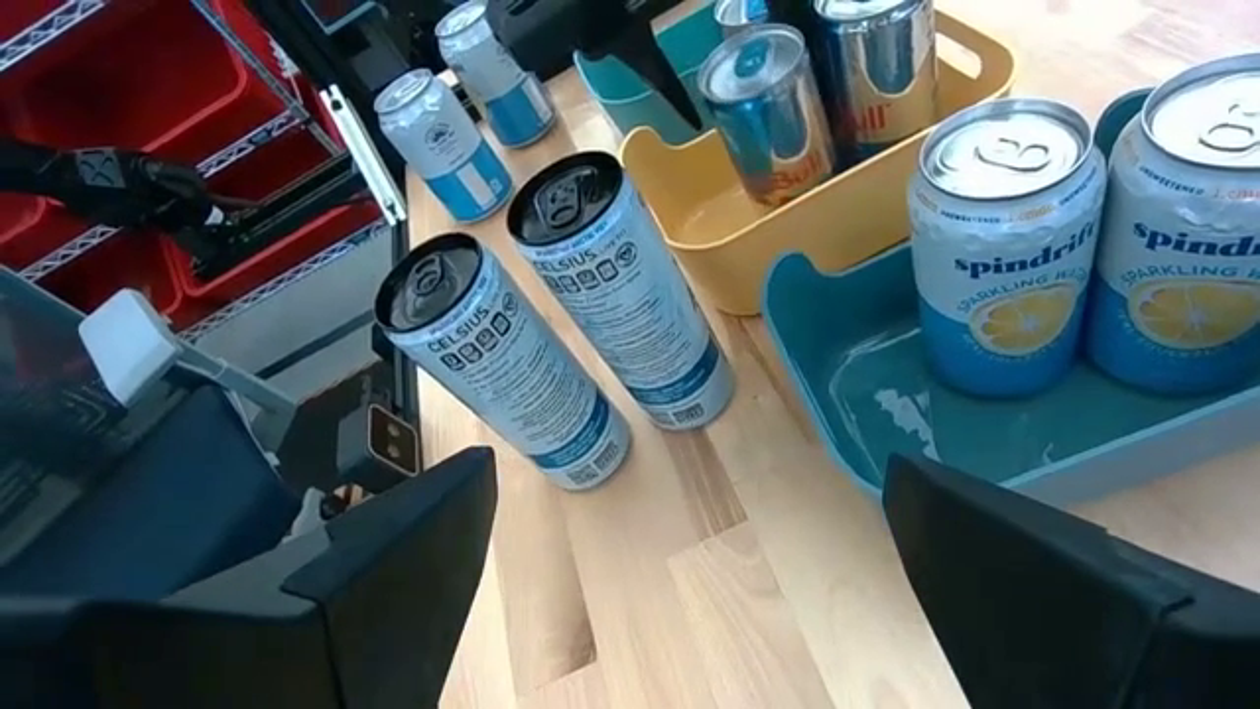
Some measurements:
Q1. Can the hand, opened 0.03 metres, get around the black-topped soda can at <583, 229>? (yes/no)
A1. no

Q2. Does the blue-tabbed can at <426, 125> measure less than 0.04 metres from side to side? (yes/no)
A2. no

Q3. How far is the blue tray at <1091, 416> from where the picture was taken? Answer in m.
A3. 0.277 metres

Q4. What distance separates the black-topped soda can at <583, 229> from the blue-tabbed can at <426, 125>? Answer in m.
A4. 0.321 metres

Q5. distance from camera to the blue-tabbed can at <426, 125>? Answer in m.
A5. 0.502 metres

